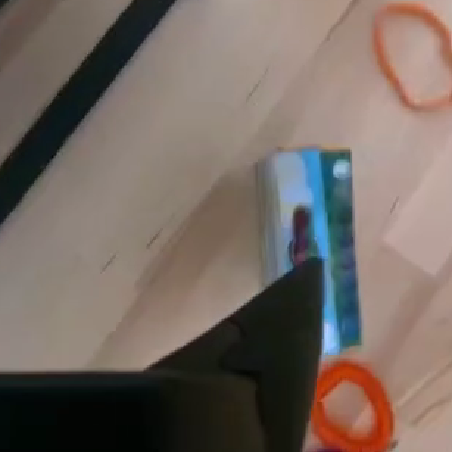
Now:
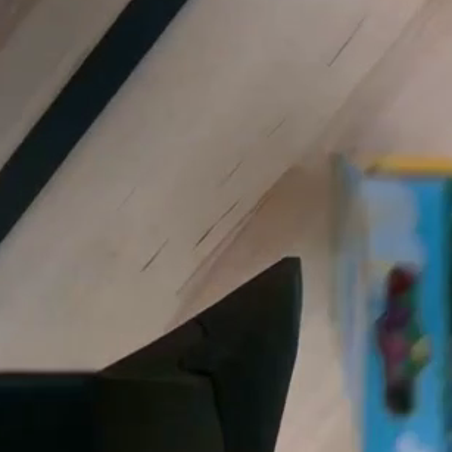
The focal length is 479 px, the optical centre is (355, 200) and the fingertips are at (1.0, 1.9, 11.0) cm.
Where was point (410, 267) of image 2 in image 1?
[307, 206]
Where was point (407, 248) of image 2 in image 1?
[303, 194]
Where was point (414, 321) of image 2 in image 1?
[312, 244]
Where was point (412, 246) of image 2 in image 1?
[307, 193]
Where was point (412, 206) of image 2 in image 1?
[304, 168]
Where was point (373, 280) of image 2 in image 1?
[284, 218]
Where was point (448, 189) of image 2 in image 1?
[324, 156]
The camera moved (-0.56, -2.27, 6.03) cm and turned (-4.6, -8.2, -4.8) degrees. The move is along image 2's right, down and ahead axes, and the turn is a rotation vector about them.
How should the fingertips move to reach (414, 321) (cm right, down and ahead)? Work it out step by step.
Same point in image 1: (312, 244)
Lens distortion: small
Corrected for the turn = (312, 244) rotated by (4.6, 8.2, 4.8) degrees = (379, 204)
Parallax in y = 204 - 321 = -117 px
Pixels from centre = 204 - 200 = 4 px
Depth = (focal length * move down - pixels from centre * move ahead) / parallax = (479 * (-2.27) - 4 * 6.03) / (-117) = (-1087.33 - 24.12) / (-117) = -1111.45 / (-117) = 9.5 cm
Right of the camera = (x - centre x) * depth / focal length = (414 - 355) * 9.5 / 479 = 1.2 cm
Down from the camera = (y - centre y) * depth / focal length = (321 - 200) * 9.5 / 479 = 2.4 cm
From the fingertips = (right, down, depth) - fingertips = (1.2, 2.4, 9.5) - (1.0, 1.9, 11.0) = (0.2, 0.5, -1.5) cm
If I closed now, would that point be between the fingertips? yes
